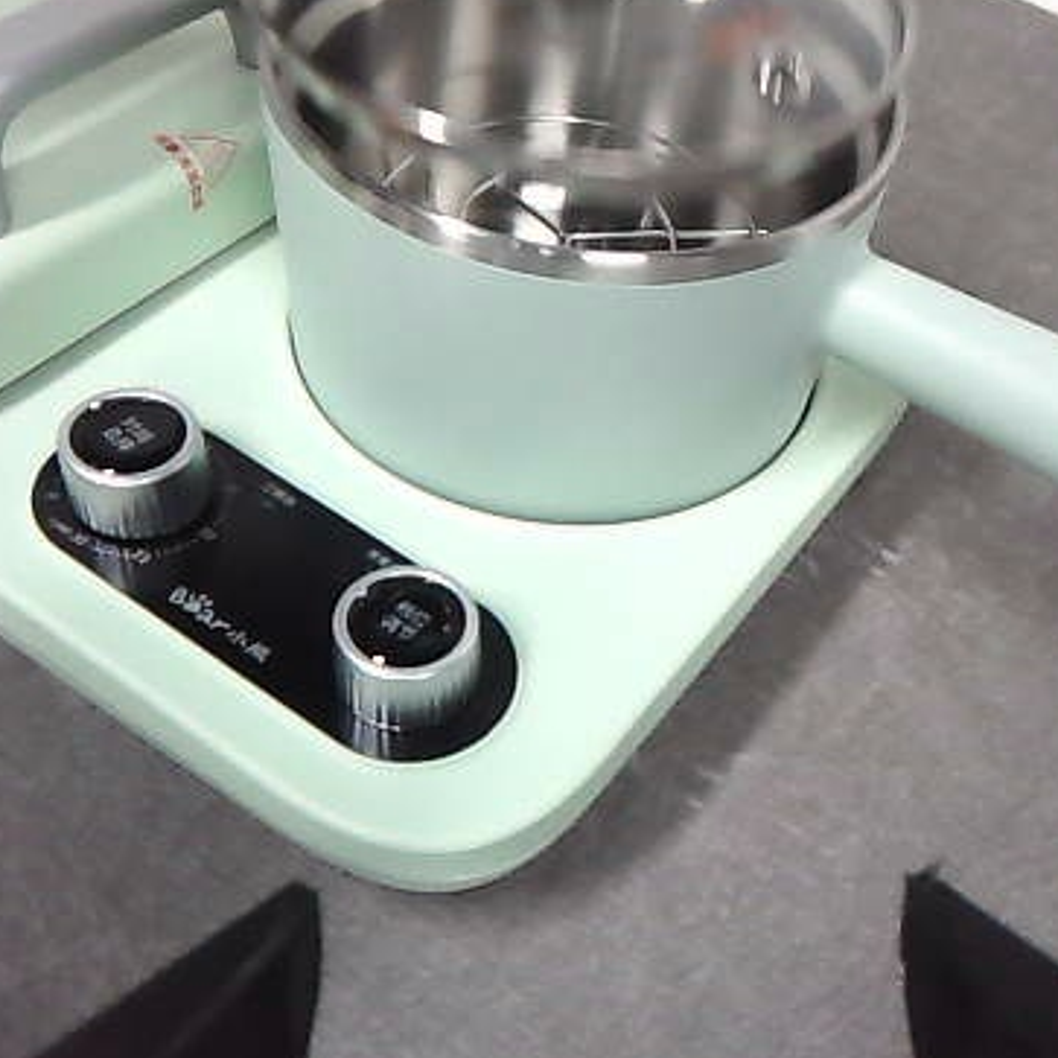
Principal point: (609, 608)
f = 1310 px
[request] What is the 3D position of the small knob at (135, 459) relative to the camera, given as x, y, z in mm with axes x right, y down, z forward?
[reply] [-112, -35, 311]
